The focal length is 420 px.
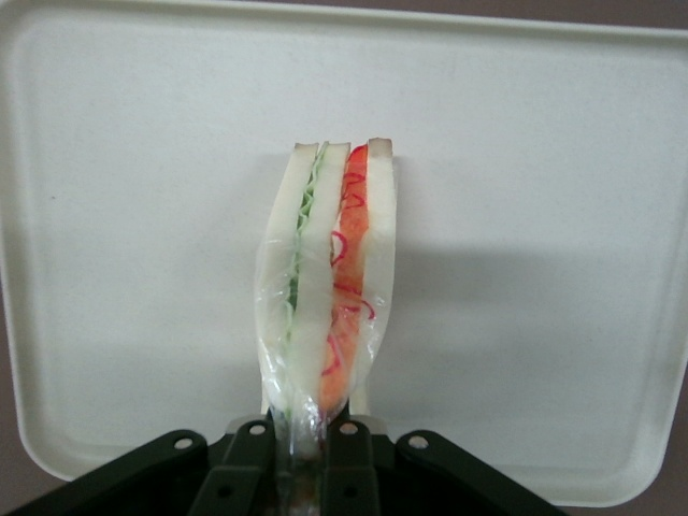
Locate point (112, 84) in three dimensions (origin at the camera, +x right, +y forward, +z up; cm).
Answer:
(-12.1, 21.3, 9.2)

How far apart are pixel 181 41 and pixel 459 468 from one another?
0.224 m

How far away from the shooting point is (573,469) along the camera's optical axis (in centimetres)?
25.8

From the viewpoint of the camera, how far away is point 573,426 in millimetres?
252

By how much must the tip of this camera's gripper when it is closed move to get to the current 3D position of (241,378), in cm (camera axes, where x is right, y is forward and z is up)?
(-5.0, 8.3, -1.6)

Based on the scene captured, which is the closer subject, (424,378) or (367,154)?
(367,154)

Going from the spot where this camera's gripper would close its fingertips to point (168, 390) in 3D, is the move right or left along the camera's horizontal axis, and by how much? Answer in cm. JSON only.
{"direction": "left", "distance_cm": 9.5}

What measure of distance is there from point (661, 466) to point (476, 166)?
22.0cm

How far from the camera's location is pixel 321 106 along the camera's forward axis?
0.215 meters

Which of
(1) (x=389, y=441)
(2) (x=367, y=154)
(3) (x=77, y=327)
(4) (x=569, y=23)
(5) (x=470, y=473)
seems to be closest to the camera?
(5) (x=470, y=473)

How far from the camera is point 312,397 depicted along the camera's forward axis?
4.90 inches

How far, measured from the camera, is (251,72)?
0.211m

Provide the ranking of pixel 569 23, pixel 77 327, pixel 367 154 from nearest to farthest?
pixel 367 154 < pixel 569 23 < pixel 77 327

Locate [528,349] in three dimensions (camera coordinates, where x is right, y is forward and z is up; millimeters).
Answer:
(105, 241, -50)

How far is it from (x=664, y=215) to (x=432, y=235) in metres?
0.127

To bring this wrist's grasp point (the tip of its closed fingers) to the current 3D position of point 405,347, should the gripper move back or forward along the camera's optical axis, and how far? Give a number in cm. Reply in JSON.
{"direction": "forward", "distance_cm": 7.8}

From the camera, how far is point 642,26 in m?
0.206

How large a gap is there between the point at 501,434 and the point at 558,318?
0.260ft

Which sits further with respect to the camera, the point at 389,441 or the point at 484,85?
the point at 484,85

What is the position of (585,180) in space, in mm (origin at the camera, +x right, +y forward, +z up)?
(127, 221, 45)

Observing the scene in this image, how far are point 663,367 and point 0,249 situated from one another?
38.3cm

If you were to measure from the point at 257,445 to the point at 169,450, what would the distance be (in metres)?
0.022

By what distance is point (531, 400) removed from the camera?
248mm

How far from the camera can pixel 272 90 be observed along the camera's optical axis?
213 millimetres

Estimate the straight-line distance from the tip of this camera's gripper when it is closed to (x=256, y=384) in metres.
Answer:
0.096

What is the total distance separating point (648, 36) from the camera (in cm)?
20.6

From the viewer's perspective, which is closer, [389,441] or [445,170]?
[389,441]
